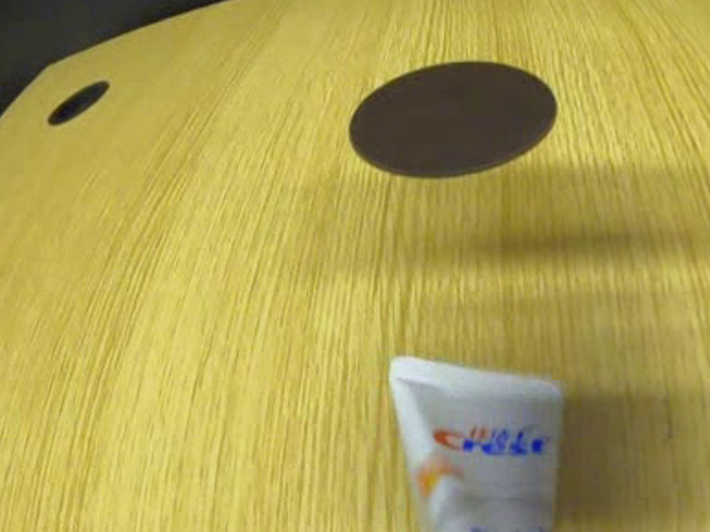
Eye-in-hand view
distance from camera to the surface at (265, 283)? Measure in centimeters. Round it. 22 cm
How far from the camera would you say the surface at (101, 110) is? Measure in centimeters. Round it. 38 cm
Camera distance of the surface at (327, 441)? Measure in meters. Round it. 0.17 m
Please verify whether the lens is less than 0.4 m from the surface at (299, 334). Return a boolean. true
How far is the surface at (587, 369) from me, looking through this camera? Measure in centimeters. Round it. 16 cm
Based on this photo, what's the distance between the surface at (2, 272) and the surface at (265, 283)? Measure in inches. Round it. 7 in
